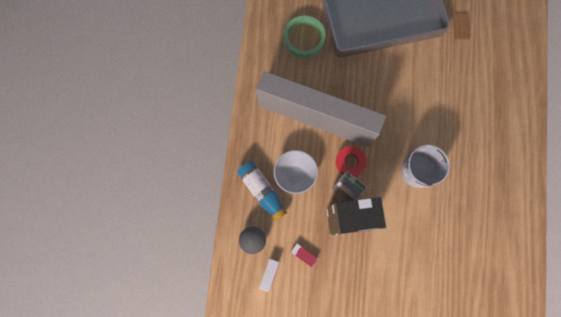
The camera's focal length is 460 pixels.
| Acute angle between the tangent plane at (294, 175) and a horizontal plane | 0° |
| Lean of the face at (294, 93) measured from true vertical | 90° |
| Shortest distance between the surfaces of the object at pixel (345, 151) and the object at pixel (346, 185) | 1.2cm |
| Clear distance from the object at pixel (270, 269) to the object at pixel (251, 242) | 2.3cm |
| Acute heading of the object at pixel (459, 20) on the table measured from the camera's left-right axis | 90° |
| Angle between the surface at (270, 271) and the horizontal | 0° |
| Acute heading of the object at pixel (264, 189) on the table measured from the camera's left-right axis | 54° |
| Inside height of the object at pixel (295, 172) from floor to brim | 4.1cm |
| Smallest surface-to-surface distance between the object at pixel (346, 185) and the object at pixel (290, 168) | 3.9cm |
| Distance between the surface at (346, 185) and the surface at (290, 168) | 16.2cm |
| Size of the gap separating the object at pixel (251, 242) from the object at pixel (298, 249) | 5.5cm |
